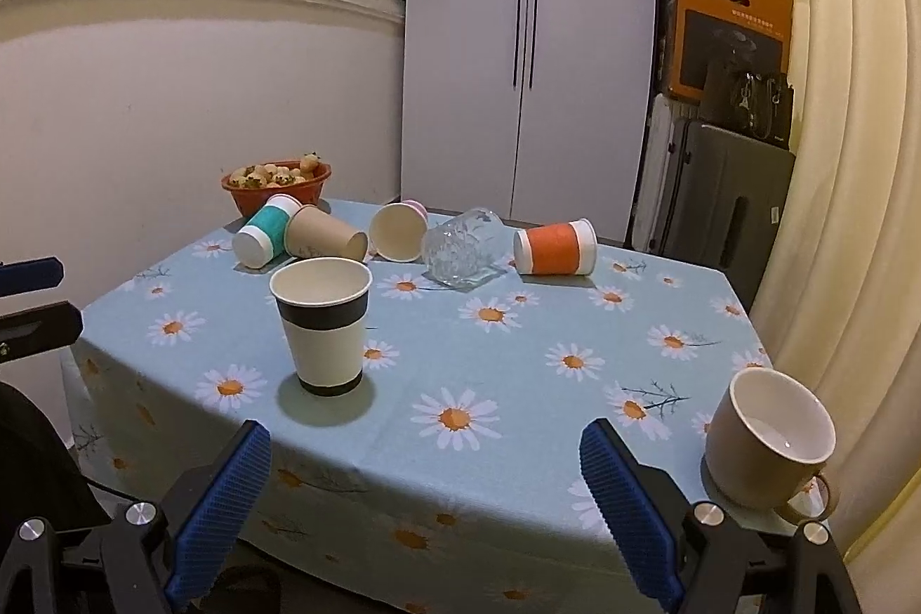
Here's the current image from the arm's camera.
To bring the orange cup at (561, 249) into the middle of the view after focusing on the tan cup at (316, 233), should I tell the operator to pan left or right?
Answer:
right
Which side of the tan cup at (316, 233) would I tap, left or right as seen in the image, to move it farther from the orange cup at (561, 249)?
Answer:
right
